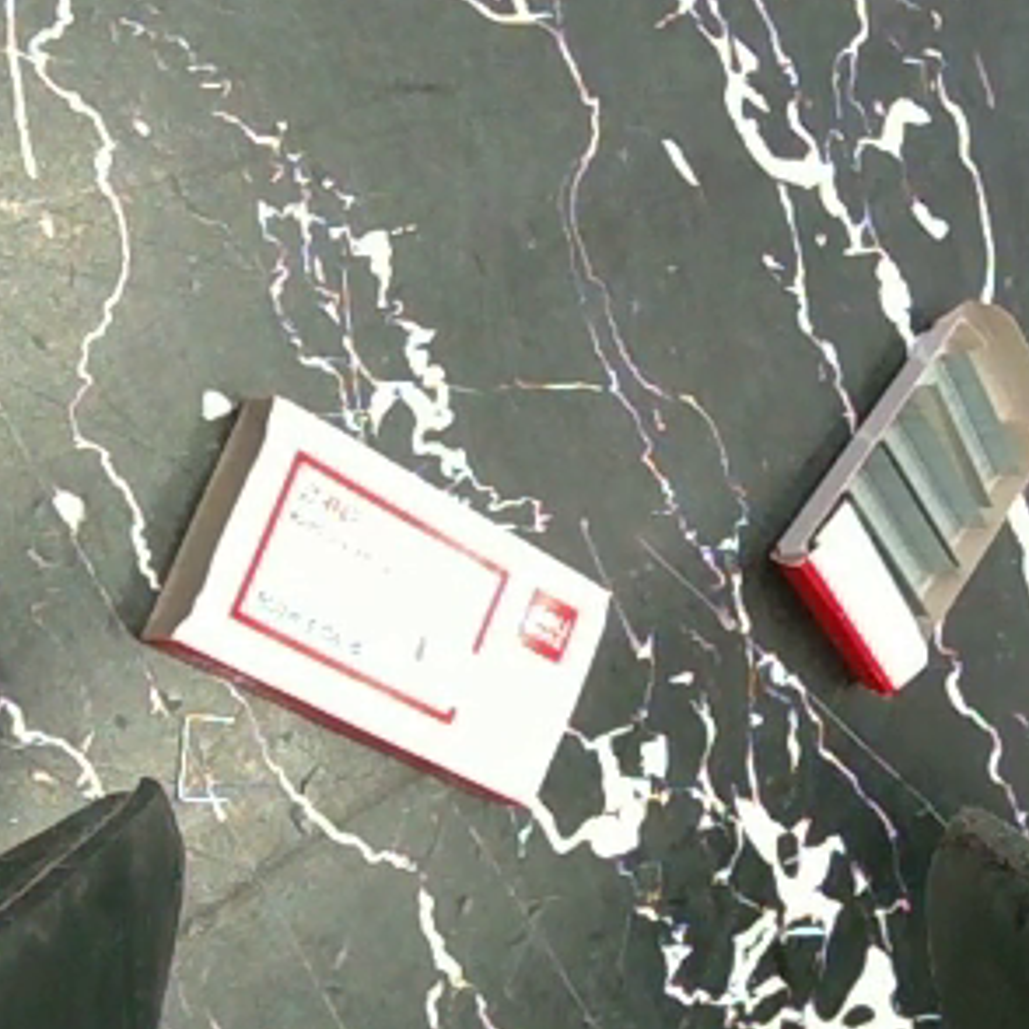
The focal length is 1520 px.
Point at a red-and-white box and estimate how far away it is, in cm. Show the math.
Pixel: (358, 596)
Edge pixels: (332, 724), (438, 491)
Apparent size = sqrt((438 - 332)^2 + (724 - 491)^2) = 256 px
Physical size ≈ 3.9 cm
Depth = focal length * physical size / apparent size = 1520 * 3.9 / 256 = 23.2 cm
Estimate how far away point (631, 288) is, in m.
0.268
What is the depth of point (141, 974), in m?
0.140
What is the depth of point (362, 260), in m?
0.236
